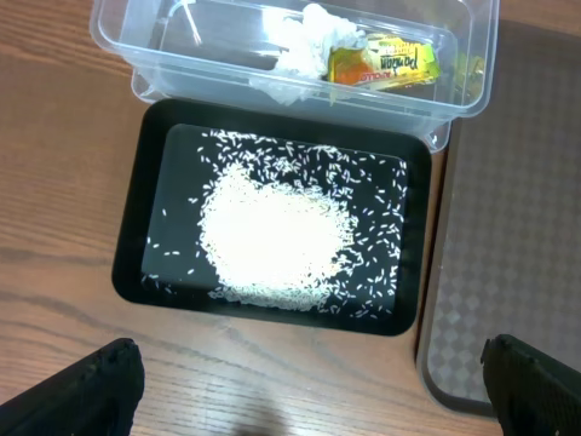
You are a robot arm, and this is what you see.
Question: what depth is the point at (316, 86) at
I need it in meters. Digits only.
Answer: 0.304

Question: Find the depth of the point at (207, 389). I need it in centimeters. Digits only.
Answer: 37.3

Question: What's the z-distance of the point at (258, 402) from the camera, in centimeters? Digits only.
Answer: 37.2

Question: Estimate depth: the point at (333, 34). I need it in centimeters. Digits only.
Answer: 37.6

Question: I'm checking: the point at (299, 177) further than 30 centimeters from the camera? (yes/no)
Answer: yes

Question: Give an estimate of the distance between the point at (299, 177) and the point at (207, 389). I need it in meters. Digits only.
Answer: 0.222

